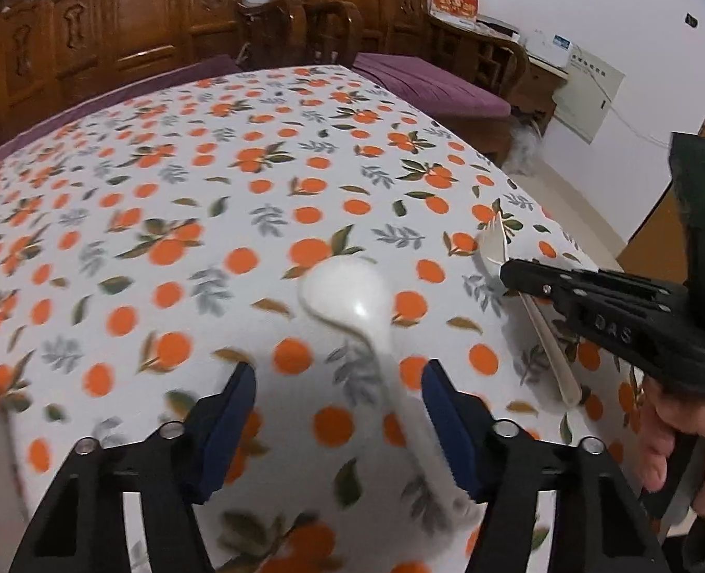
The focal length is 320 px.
Q: Point (471, 513) is how far from the camera? Tell me briefly.
A: Point (471, 513) is at a depth of 0.123m.
Q: Which is the closer of the two, point (132, 276) or point (318, 493)? Tell me briefly.
A: Between point (132, 276) and point (318, 493), the one closer to the camera is point (318, 493).
Q: Along the viewing direction, how far away is point (351, 278)? Tell me briefly.
A: The range from the camera to point (351, 278) is 0.179m.
Q: How far off is point (443, 426) from whoever took this picture? Tell me briefly.
A: The distance between the lens and point (443, 426) is 0.092m.
